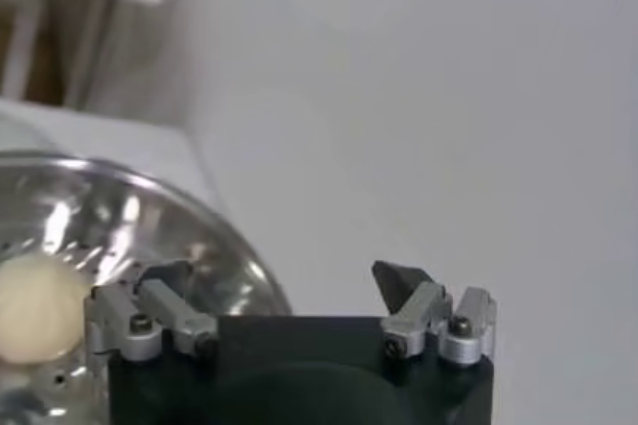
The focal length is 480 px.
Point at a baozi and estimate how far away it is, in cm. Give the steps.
Pixel: (31, 294)
Edge pixels: (22, 364), (36, 253)
Apparent size = sqrt((36 - 22)^2 + (364 - 253)^2) = 112 px
True size ≈ 7.0 cm
Depth = focal length * true size / apparent size = 480 * 7.0 / 112 = 30.0 cm
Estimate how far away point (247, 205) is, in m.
0.737
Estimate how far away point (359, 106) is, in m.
0.556
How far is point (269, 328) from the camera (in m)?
0.155
